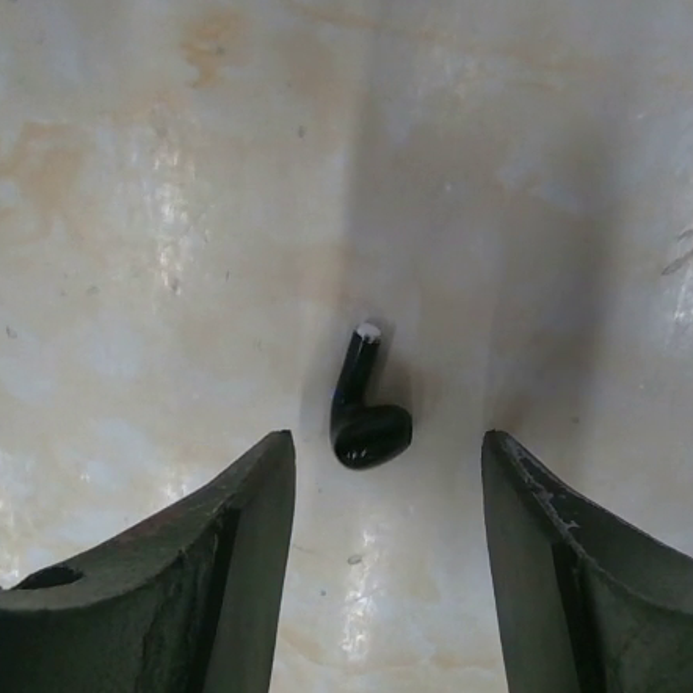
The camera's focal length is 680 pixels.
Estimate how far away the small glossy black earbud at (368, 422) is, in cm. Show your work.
Physical size ≈ 2.5 cm
Opposite edges: (345, 358), (382, 461)
Apparent size = √((382 − 345)² + (461 − 358)²) = 109 px
Depth = focal length × physical size ÷ apparent size = 680 × 2.5 ÷ 109 = 15.6 cm
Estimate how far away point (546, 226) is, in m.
0.130
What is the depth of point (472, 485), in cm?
15.8
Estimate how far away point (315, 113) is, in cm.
13.0
